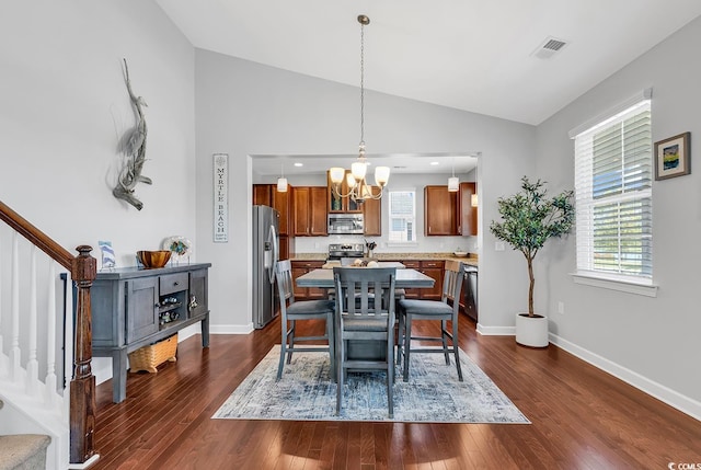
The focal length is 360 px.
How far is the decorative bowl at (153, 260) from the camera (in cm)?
311.9
